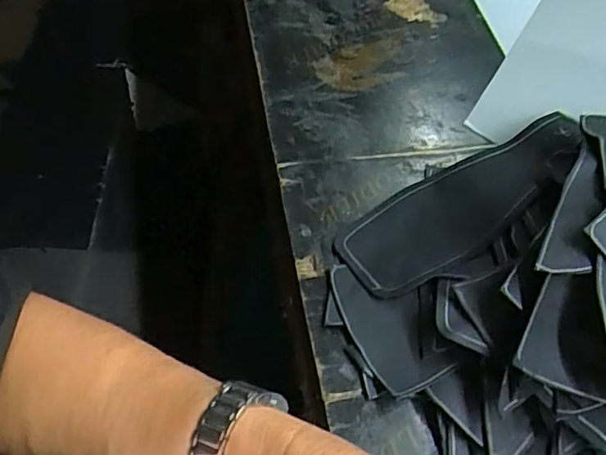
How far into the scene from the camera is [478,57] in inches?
19.25

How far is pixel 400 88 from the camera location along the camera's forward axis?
0.47 m

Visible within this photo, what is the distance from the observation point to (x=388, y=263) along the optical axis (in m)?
0.37

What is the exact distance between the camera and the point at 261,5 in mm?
508

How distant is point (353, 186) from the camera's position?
0.42 m

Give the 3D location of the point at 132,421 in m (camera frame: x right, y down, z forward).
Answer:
(-0.078, 0.089, 0.259)

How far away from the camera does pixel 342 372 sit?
0.34 meters

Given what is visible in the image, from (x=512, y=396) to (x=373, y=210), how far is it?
6.18 inches

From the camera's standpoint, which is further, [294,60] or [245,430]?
[294,60]

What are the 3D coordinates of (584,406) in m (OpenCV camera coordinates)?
(0.145, 0.092, 0.289)

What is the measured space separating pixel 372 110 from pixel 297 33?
0.338ft

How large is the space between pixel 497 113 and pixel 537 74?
0.127 ft

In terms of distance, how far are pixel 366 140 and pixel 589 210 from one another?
0.18 m

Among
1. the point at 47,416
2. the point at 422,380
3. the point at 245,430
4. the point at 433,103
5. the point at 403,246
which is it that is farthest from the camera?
the point at 433,103

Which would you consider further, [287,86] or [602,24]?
[287,86]

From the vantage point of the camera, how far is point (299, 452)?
22.7 cm

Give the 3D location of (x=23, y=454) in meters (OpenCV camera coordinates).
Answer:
(-0.139, 0.113, 0.280)

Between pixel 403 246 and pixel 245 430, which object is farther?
pixel 403 246

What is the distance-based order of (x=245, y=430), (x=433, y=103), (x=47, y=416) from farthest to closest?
(x=433, y=103) → (x=47, y=416) → (x=245, y=430)

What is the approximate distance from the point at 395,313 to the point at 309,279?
0.206ft

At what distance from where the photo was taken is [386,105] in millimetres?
459

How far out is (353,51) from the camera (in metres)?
0.49

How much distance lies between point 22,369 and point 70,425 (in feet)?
0.13
